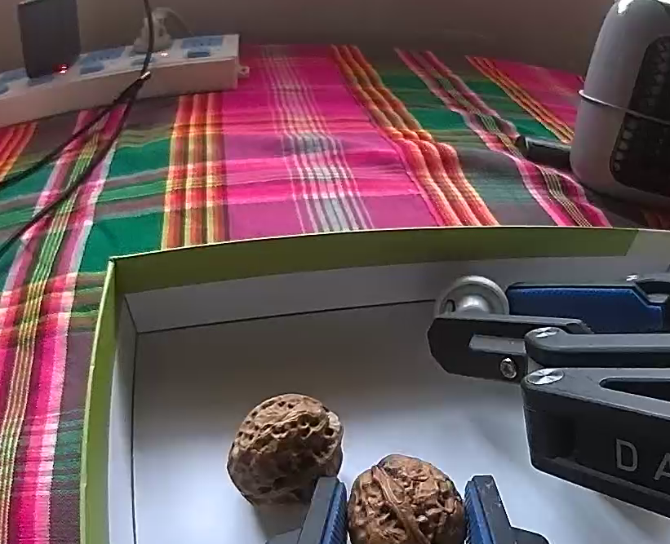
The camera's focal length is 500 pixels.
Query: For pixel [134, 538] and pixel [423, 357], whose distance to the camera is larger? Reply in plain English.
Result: It would be pixel [423, 357].
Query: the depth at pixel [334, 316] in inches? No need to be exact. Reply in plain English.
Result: Approximately 7 inches.
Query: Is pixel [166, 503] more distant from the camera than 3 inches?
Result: Yes
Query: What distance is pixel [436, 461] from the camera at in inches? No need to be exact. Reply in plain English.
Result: Close to 5 inches.
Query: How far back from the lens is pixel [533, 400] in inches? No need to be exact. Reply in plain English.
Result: Estimated at 3 inches.
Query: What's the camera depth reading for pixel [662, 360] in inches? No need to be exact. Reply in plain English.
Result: Estimated at 3 inches.
